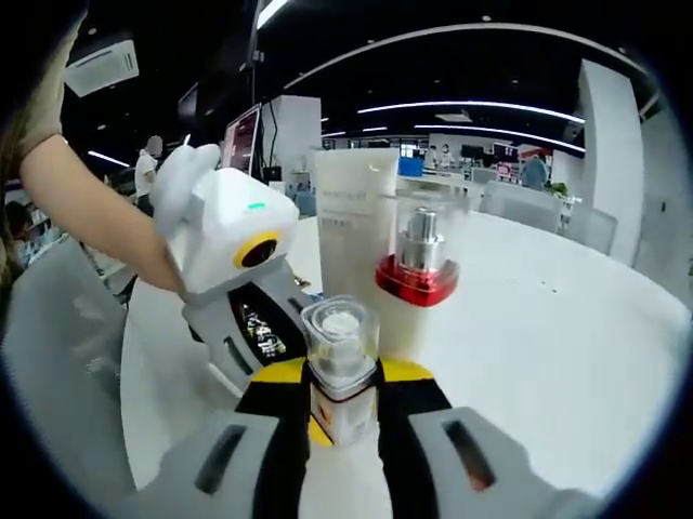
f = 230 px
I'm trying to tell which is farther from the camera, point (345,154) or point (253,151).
Point (253,151).
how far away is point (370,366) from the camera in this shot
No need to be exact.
Around 9 cm.
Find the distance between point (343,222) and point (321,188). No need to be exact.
Around 3 cm.
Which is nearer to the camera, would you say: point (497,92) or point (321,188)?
Point (321,188).
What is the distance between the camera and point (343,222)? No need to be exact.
Around 13 cm.
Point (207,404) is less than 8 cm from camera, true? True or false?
False.
